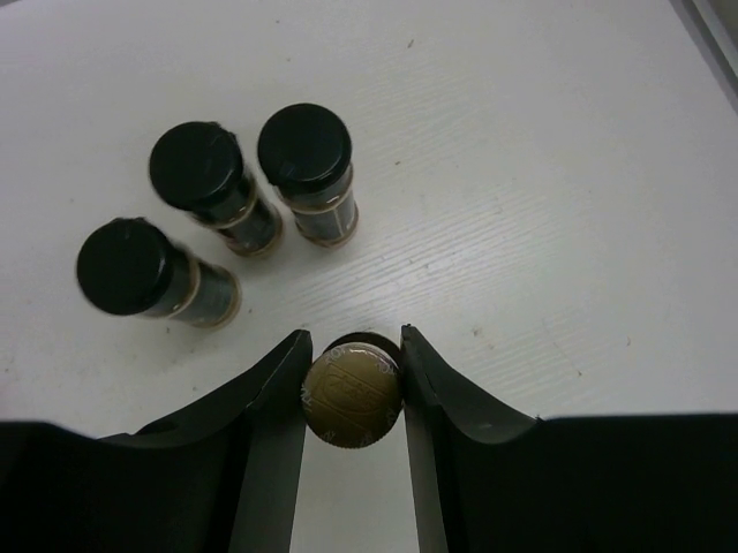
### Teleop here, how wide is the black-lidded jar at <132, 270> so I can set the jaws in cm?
About 3.6 cm, judging by the image.

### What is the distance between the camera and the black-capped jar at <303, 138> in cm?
Approximately 19.4 cm.

